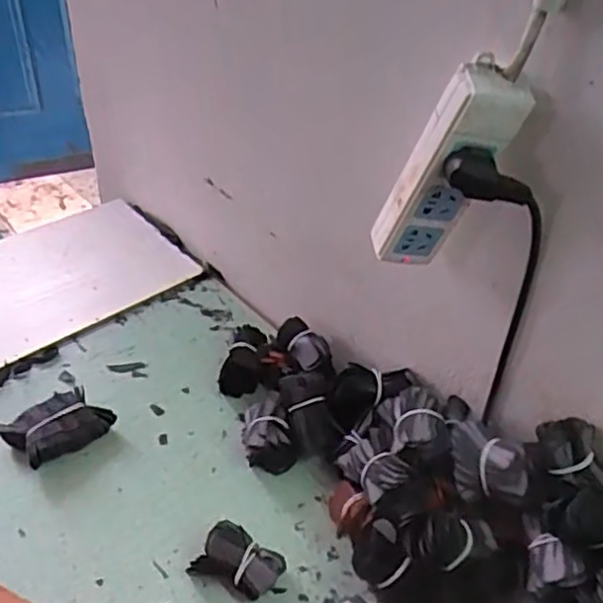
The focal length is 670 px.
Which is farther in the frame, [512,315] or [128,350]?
[128,350]

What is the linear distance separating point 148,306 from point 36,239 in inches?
7.55

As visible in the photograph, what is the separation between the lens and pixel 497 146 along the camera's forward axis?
0.50m

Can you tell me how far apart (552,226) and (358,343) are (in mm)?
303

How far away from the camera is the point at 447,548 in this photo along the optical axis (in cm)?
54.4

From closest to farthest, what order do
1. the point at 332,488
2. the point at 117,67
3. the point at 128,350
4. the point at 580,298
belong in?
1. the point at 580,298
2. the point at 332,488
3. the point at 128,350
4. the point at 117,67

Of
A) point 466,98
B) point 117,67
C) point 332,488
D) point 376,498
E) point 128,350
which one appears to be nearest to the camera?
point 466,98

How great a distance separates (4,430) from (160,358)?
18.8cm

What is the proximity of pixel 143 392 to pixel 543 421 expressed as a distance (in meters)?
0.41

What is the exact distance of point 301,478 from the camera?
0.68 m

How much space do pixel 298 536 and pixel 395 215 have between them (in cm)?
31.0

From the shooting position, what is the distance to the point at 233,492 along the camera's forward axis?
0.65 m

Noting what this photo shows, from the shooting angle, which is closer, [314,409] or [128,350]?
[314,409]

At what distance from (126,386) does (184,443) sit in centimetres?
10.2

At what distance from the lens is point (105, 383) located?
0.74 m

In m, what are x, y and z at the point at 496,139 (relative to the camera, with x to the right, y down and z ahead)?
(0.139, -0.115, 0.485)

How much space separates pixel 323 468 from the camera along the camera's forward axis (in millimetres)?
686

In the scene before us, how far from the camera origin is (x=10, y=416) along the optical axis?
2.266 ft

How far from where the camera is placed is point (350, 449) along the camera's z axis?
0.65 m

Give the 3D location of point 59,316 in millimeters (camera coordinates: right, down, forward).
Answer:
(-288, 18, 797)

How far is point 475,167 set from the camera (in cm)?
48.6

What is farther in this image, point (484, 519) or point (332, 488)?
point (332, 488)

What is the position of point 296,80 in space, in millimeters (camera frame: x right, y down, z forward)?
(-7, -262, 803)
